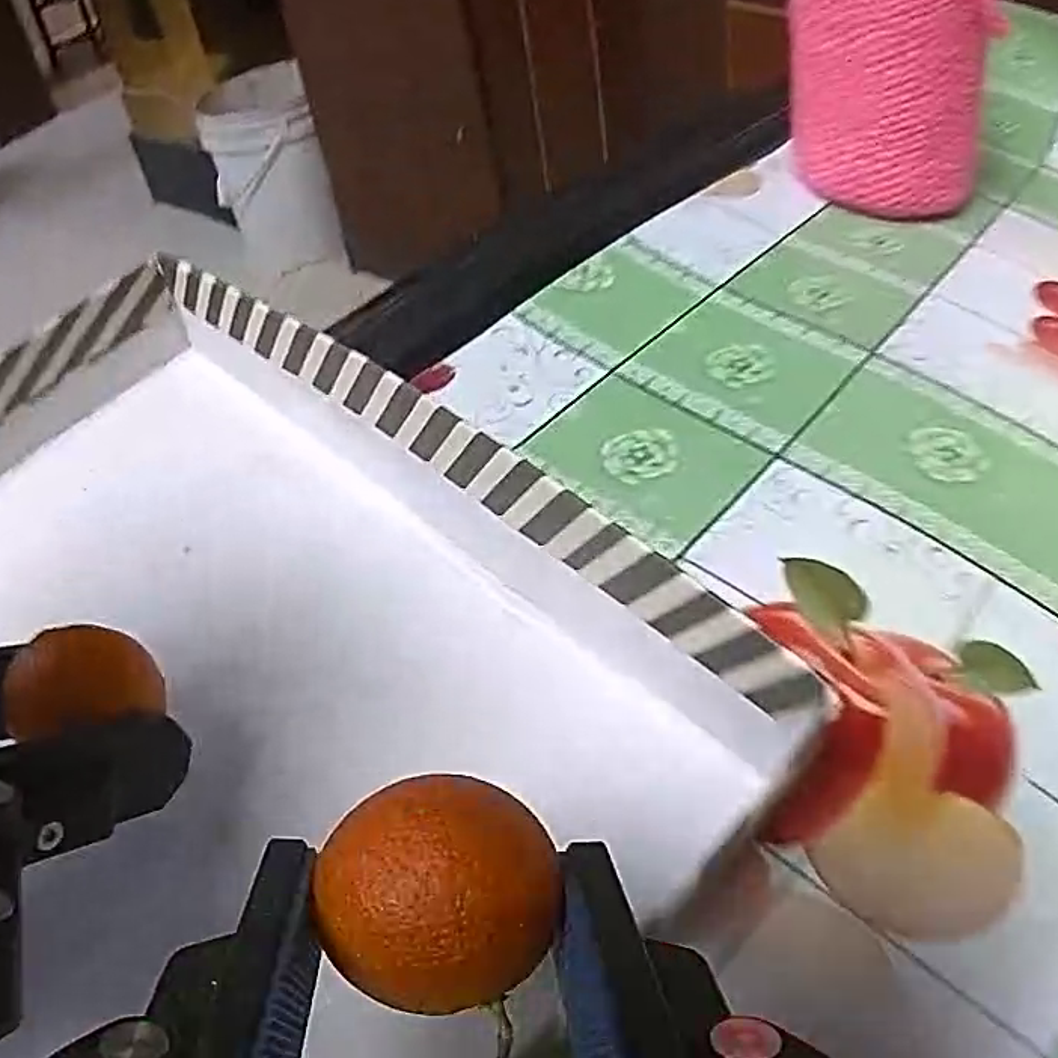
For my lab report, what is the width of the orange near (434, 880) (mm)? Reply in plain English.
That'd be about 29 mm.
